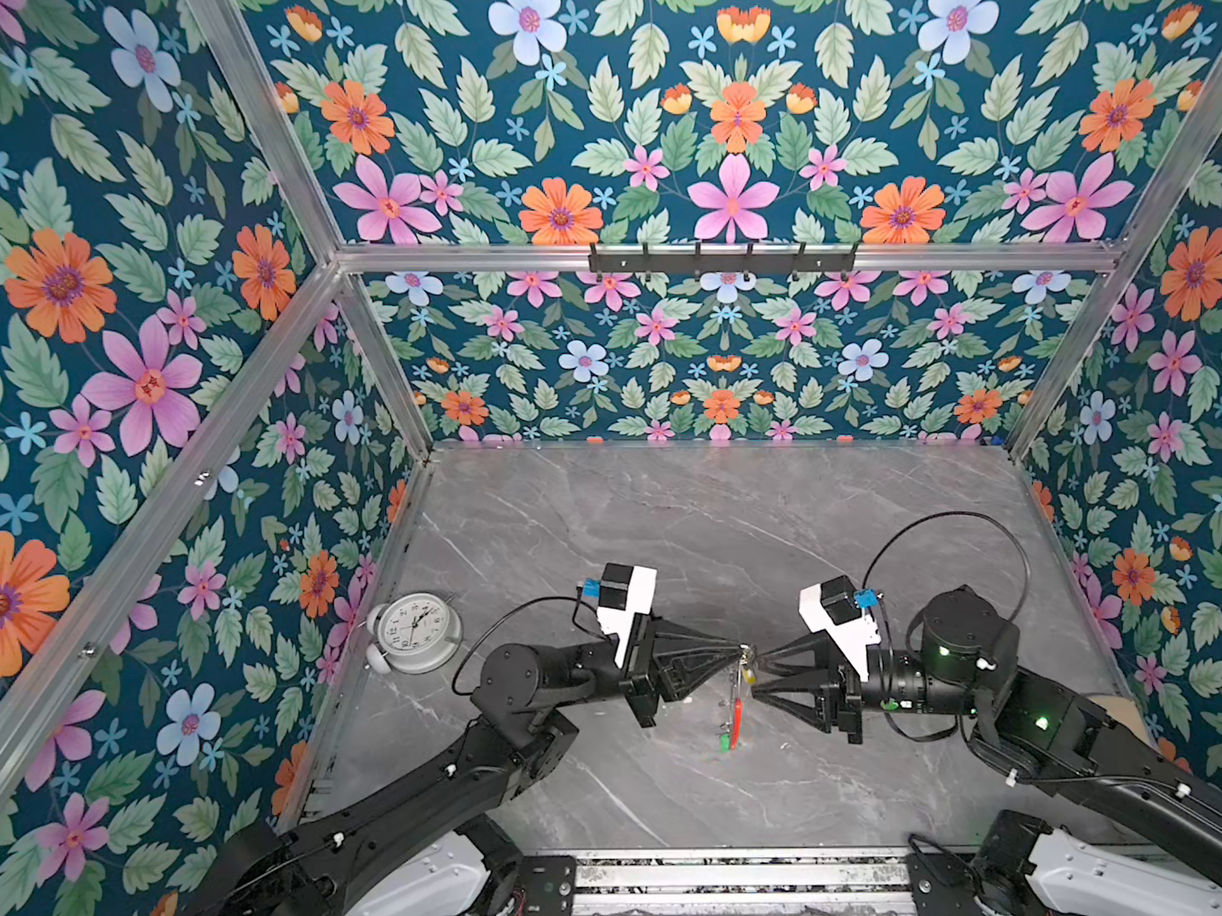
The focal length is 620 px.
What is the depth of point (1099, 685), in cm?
92.9
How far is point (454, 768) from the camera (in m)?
0.53
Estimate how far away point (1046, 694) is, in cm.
52.4
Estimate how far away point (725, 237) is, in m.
0.94
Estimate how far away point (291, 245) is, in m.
0.89
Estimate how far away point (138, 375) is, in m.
0.64
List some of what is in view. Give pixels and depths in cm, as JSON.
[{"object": "white alarm clock", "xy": [409, 633], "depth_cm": 92.7}, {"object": "aluminium front rail", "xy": [825, 890], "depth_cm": 76.3}]
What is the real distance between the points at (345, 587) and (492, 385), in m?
0.43
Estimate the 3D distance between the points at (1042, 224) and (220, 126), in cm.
110.3
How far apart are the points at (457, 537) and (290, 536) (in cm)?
26.0
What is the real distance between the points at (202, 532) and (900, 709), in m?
0.79
